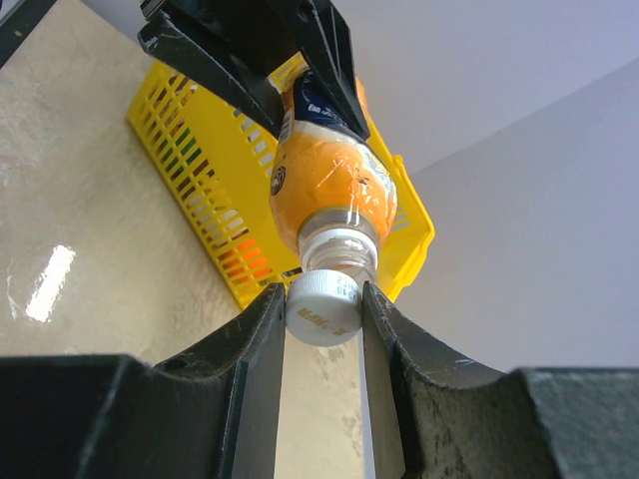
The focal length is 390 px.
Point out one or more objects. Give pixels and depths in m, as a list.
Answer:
- white cap (322,309): 0.135 m

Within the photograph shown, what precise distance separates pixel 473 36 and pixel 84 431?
2.650 ft

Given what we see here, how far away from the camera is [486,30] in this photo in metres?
0.676

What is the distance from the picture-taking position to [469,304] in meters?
0.717

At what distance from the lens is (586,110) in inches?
28.78

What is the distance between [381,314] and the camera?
11.2 cm

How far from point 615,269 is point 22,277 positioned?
771 millimetres

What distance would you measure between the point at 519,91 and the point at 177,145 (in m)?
0.655

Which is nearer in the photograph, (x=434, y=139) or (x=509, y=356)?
(x=509, y=356)

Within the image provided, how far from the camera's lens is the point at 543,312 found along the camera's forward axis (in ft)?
2.054

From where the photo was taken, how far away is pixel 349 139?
0.602 feet

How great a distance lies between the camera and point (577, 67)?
730 mm

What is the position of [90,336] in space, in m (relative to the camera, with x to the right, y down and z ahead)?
(-0.263, 0.101, 0.431)

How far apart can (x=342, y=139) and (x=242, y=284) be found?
43.3cm

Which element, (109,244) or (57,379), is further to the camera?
(109,244)

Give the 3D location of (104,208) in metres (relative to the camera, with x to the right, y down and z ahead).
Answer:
(-0.285, -0.048, 0.498)

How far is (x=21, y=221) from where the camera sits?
420 millimetres

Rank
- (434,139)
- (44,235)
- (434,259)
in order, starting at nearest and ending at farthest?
(44,235) → (434,259) → (434,139)
